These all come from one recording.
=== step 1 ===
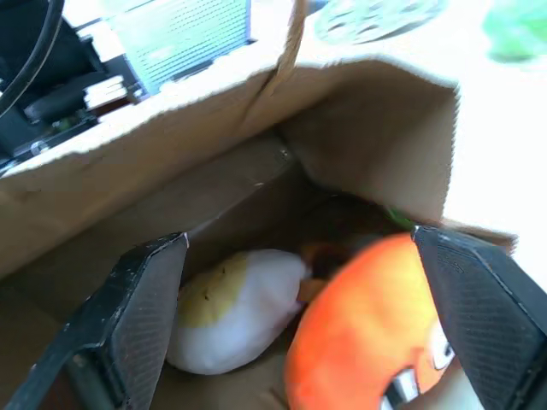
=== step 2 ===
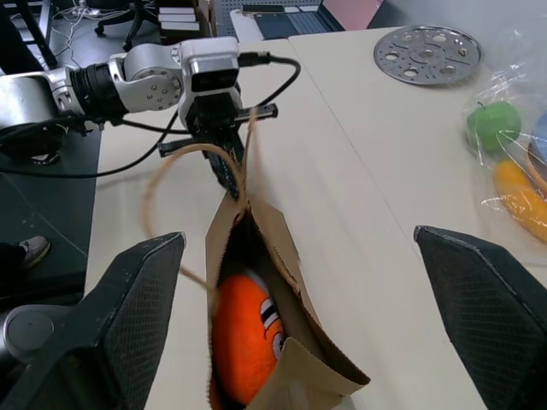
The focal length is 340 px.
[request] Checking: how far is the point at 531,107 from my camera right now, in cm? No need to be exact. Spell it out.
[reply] fifty-one centimetres
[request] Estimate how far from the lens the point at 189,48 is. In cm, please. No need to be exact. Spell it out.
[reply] twenty-six centimetres
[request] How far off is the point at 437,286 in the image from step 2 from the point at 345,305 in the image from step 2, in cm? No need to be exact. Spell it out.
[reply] thirty-one centimetres
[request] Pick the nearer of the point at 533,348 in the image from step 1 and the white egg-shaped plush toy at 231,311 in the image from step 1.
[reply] the point at 533,348 in the image from step 1
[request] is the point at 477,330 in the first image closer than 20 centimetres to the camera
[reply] yes
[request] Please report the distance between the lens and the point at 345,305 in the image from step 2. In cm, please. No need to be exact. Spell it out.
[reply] thirty-eight centimetres
